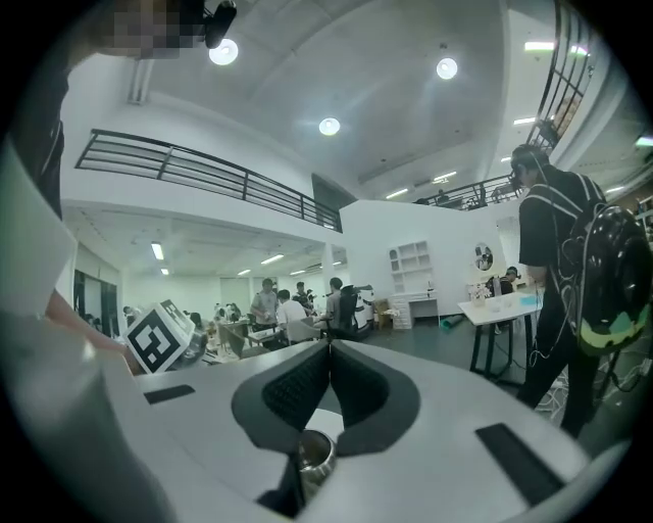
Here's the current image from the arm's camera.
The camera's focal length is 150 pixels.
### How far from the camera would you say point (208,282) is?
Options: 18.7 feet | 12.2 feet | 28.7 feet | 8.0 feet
18.7 feet

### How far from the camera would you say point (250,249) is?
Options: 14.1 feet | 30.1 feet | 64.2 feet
14.1 feet

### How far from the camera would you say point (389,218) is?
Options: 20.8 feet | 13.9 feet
13.9 feet

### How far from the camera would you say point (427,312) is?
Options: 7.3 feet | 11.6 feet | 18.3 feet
11.6 feet

